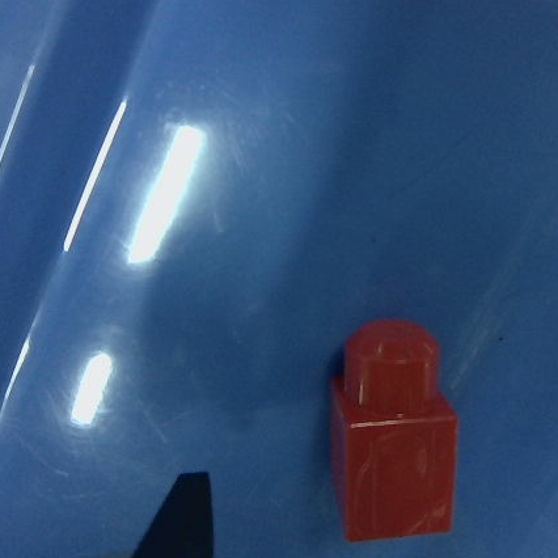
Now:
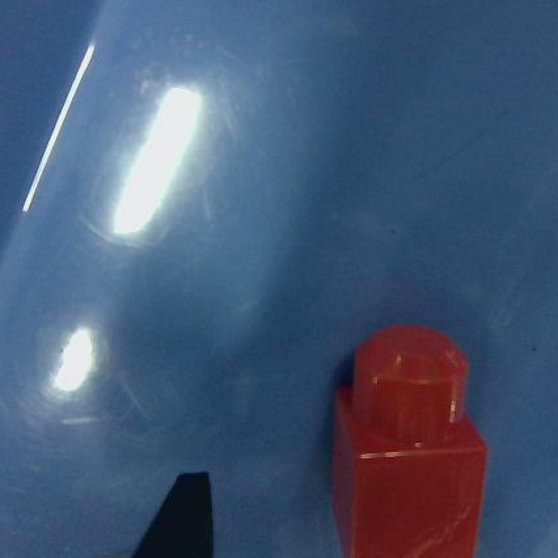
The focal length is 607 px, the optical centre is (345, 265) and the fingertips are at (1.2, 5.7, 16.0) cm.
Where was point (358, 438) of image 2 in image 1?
[348, 411]
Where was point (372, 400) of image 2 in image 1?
[359, 380]
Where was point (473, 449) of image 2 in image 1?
[446, 419]
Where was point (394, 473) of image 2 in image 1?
[379, 439]
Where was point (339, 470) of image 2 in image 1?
[335, 443]
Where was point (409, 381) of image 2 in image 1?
[389, 363]
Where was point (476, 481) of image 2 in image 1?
[449, 445]
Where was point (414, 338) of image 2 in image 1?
[394, 328]
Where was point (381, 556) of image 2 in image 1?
[372, 512]
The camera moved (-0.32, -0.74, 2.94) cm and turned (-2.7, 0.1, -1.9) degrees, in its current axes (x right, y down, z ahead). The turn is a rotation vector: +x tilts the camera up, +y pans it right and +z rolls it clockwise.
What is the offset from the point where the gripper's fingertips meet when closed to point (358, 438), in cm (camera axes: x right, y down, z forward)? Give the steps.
In image 1: (348, 411)
Lens distortion: small
Without the rotation = (348, 411) rotated by (2.7, -0.1, 1.9) degrees = (343, 381)
Disparity in y = 381 − 438 = -57 px
Pixels from centre = 381 − 265 = 116 px
Depth = (focal length × move down − pixels from centre × move ahead) ÷ disparity = (607 × (-0.74) − 116 × 2.94) ÷ (-57) = (-449.18 − 341.04) ÷ (-57) = -790.22 ÷ (-57) = 13.9 cm
Right of the camera = (x − centre x) × depth ÷ focal length = (358 − 345) × 13.9 ÷ 607 = 0.3 cm
Down from the camera = (y − centre y) × depth ÷ focal length = (438 − 265) × 13.9 ÷ 607 = 4.0 cm
From the fingertips = (right, down, depth) − fingertips = (0.3, 4.0, 13.9) − (1.2, 5.7, 16.0) = (-0.9, -1.7, -2.1) cm
Would the fingertips close on that exact spot? no
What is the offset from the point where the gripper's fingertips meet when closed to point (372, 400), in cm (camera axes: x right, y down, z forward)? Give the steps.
In image 1: (359, 380)
Lens distortion: small
Without the rotation = (359, 380) rotated by (2.7, -0.1, 1.9) degrees = (355, 351)
Disparity in y = 351 − 400 = -49 px
Pixels from centre = 351 − 265 = 86 px
Depth = (focal length × move down − pixels from centre × move ahead) ÷ disparity = (607 × (-0.74) − 86 × 2.94) ÷ (-49) = (-449.18 − 252.84) ÷ (-49) = -702.02 ÷ (-49) = 14.3 cm
Right of the camera = (x − centre x) × depth ÷ focal length = (372 − 345) × 14.3 ÷ 607 = 0.6 cm
Down from the camera = (y − centre y) × depth ÷ focal length = (400 − 265) × 14.3 ÷ 607 = 3.2 cm
From the fingertips = (right, down, depth) − fingertips = (0.6, 3.2, 14.3) − (1.2, 5.7, 16.0) = (-0.6, -2.5, -1.7) cm
Would the fingertips close on that exact spot? no
